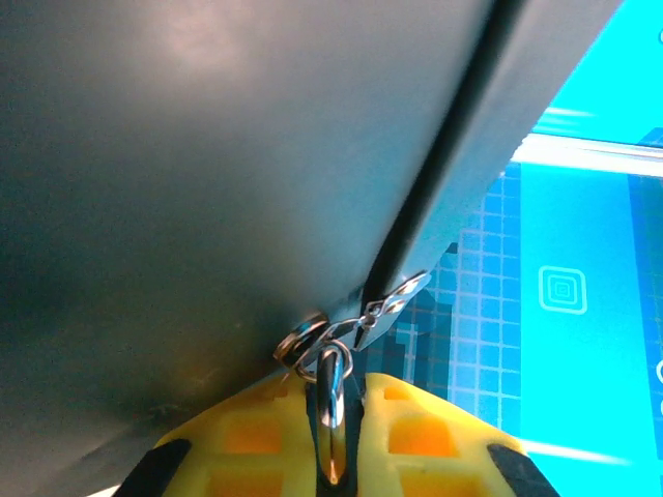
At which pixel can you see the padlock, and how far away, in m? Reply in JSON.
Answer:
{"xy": [332, 415], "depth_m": 0.068}

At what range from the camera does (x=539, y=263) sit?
676mm

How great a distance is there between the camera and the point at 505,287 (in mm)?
665

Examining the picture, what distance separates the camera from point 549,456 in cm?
57.9

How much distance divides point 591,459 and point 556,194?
427 millimetres

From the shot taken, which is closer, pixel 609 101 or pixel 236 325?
pixel 236 325

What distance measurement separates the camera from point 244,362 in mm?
74

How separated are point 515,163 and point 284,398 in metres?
0.77

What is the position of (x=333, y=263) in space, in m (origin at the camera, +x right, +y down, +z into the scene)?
(0.000, 0.003, 0.069)

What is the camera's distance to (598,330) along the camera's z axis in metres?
0.64

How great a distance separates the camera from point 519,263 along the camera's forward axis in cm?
67.8

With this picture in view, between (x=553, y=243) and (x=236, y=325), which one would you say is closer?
(x=236, y=325)

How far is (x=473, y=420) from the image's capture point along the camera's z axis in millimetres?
68

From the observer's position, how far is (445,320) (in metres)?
0.65

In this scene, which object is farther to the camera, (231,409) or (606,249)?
(606,249)

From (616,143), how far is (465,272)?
0.36 metres

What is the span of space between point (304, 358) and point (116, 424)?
33 millimetres

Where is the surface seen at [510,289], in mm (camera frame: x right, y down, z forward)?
(295, 68, 664)
